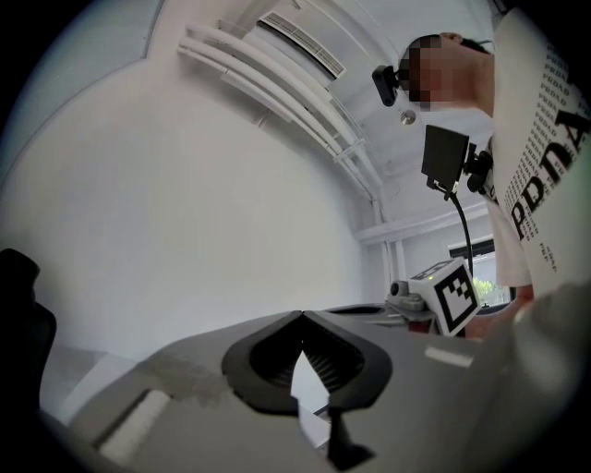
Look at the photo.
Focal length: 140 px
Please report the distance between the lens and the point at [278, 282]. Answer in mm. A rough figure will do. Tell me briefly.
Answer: The camera is 898 mm from the point at [278, 282].
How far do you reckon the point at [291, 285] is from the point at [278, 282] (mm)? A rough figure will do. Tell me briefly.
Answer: 111 mm
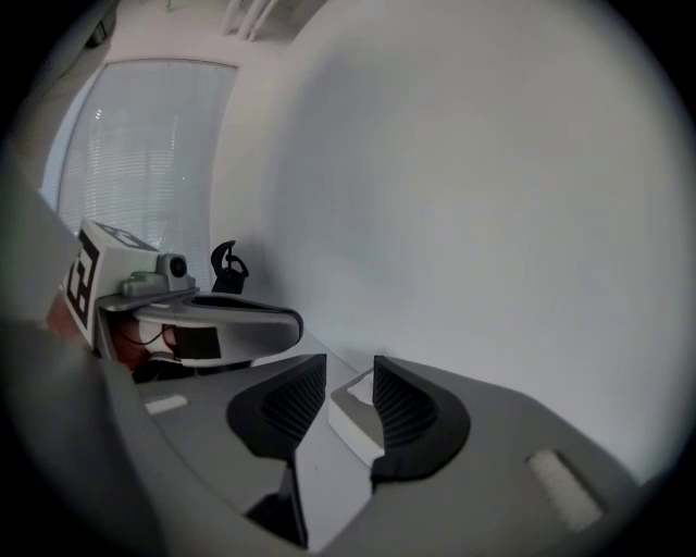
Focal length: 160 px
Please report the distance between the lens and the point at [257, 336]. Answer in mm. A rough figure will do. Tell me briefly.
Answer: The camera is 91 mm from the point at [257, 336].
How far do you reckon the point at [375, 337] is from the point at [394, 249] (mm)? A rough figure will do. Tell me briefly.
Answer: 168 mm
